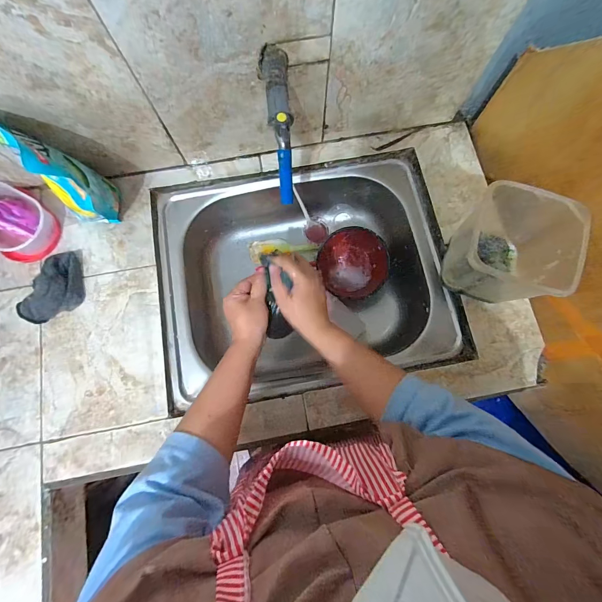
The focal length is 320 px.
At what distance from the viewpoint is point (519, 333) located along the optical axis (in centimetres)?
52.7

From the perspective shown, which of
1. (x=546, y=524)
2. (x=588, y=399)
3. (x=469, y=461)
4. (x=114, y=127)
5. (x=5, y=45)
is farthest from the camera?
(x=588, y=399)

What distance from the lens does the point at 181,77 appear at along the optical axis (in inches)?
15.73

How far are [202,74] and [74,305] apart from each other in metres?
0.412

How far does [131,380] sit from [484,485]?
1.596 ft

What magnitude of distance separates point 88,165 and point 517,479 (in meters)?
0.681

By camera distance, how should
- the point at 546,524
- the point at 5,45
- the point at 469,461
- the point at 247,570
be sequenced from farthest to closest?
1. the point at 5,45
2. the point at 469,461
3. the point at 247,570
4. the point at 546,524

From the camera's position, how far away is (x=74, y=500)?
1.772 feet

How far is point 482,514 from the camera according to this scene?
0.753 ft

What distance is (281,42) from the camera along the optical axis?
14.95 inches

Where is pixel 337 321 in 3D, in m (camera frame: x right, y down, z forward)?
(0.072, 0.037, 0.641)

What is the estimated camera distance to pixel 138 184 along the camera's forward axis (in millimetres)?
580

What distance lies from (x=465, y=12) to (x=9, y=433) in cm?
86.2

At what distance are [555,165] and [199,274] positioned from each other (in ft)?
2.100

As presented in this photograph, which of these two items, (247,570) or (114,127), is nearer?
(247,570)

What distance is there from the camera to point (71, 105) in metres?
0.413

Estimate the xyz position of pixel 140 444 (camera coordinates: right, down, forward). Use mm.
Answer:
(-241, 213, 500)

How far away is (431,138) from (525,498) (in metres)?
0.578

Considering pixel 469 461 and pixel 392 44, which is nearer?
pixel 469 461

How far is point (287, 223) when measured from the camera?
70.5cm

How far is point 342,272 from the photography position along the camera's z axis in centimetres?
69.1

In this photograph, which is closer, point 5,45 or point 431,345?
point 5,45

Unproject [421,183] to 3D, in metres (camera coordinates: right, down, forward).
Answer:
(0.222, -0.219, 0.585)
